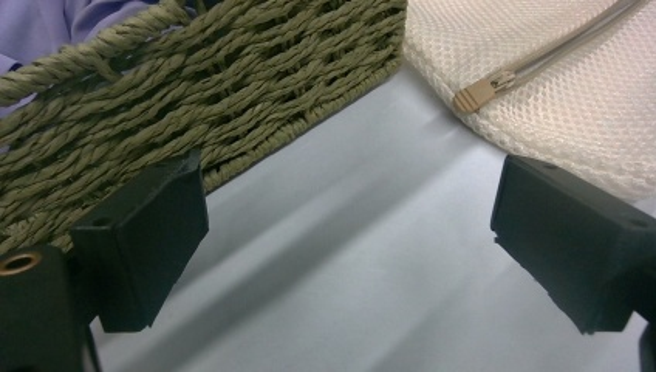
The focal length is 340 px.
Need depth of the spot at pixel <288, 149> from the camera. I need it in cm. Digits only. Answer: 14.7
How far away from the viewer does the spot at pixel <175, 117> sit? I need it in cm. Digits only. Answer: 10.7
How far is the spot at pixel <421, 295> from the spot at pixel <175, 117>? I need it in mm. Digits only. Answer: 99
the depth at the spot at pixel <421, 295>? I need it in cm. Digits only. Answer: 11.1
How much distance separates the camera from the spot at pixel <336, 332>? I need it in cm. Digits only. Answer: 10.6
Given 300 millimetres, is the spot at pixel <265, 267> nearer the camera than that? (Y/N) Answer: Y.
